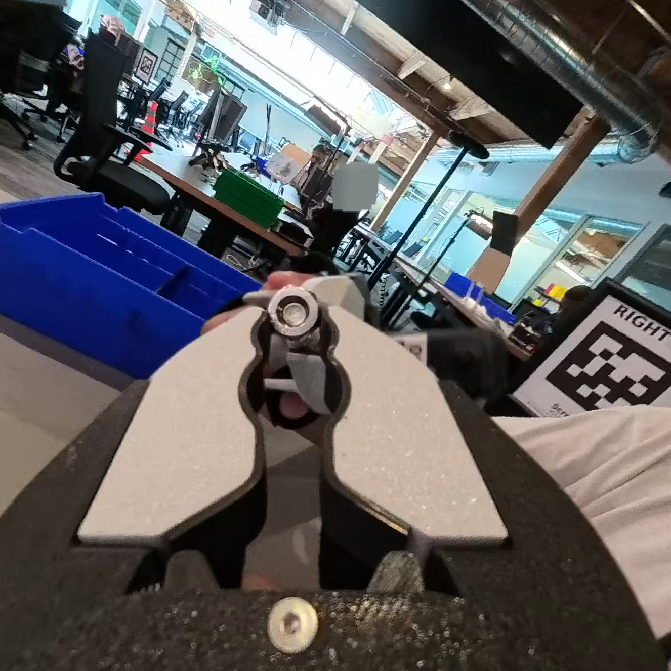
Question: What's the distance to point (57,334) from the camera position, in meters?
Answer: 0.383 m

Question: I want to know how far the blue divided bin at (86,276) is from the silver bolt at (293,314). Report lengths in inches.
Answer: 12.1 in

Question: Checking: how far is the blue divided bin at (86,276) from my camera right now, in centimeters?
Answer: 35.3 cm

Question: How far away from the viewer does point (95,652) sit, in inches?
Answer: 1.7 in

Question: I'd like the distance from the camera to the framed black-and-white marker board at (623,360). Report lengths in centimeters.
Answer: 80.7 cm

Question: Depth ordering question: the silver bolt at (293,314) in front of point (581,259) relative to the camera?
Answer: yes

